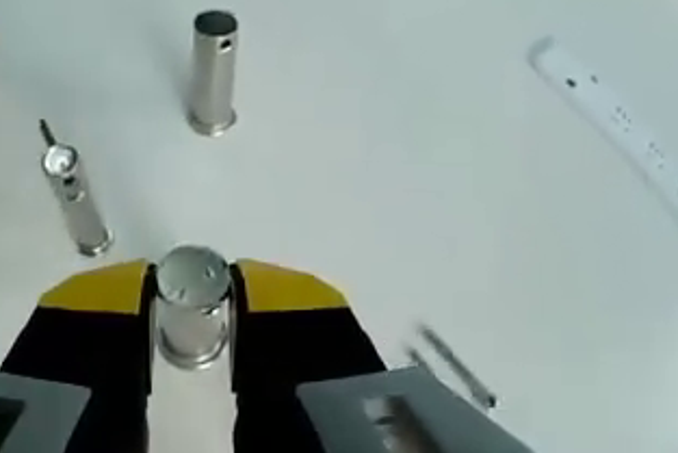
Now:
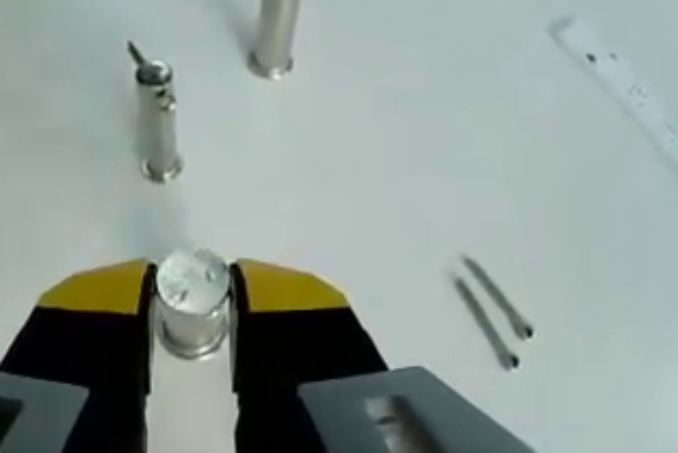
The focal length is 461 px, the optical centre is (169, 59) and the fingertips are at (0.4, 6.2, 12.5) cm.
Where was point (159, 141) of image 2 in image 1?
[80, 224]
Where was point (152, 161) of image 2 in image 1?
[80, 238]
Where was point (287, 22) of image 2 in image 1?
[222, 79]
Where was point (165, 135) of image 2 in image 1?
[84, 218]
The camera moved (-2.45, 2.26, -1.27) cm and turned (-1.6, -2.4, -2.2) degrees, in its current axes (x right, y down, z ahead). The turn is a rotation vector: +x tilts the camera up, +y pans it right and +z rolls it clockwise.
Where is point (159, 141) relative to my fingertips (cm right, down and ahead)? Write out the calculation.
In image 1: (80, 224)
Lens distortion: small
Without the rotation = (80, 224) rotated by (1.6, 2.4, 2.2) degrees = (95, 205)
Parallax in x = 95 - 159 = -64 px
Pixels from centre = 95 - 169 = -74 px
Depth = (focal length · move right - pixels from centre · move ahead) / parallax = (461 · (-2.45) - (-74) · (-1.27)) / (-64) = (-1129.45 - 93.98) / (-64) = -1223.43 / (-64) = 19.1 cm
Right of the camera = (x - centre x) · depth / focal length = (159 - 169) · 19.1 / 461 = -0.4 cm
Down from the camera = (y - centre y) · depth / focal length = (141 - 59) · 19.1 / 461 = 3.4 cm
Offset = (right, down, depth) - fingertips = (-0.4, 3.4, 19.1) - (0.4, 6.2, 12.5) = (-0.8, -2.8, 6.6) cm
If I closed now, would that point be between the fingertips? no
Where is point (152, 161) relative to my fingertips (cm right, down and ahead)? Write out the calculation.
In image 1: (80, 238)
Lens distortion: too large to triangulate
Estimated depth ≈ 19.5 cm
Right of the camera = (x - centre x) · depth / focal length = (152 - 169) · 19.5 / 461 = -0.7 cm
Down from the camera = (y - centre y) · depth / focal length = (161 - 59) · 19.5 / 461 = 4.3 cm
Offset = (right, down, depth) - fingertips = (-0.7, 4.3, 19.5) - (0.4, 6.2, 12.5) = (-1.1, -1.9, 7.0) cm
If I closed now, would that point be between the fingertips? no
